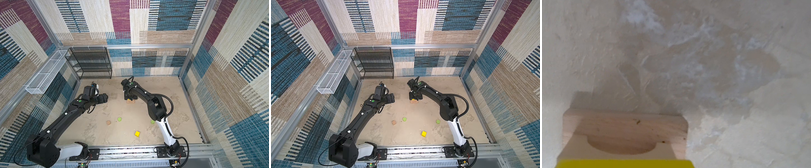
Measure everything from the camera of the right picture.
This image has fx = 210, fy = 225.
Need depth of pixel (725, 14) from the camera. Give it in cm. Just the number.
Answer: 14.1
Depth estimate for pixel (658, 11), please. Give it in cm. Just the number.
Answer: 13.2
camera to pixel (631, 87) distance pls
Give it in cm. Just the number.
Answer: 13.5
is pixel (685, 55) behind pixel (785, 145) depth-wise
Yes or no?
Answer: No.
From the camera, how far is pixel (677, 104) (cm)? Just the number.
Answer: 14.2
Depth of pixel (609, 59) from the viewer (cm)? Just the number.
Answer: 12.9
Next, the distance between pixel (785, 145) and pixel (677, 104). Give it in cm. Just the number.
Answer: 7.6
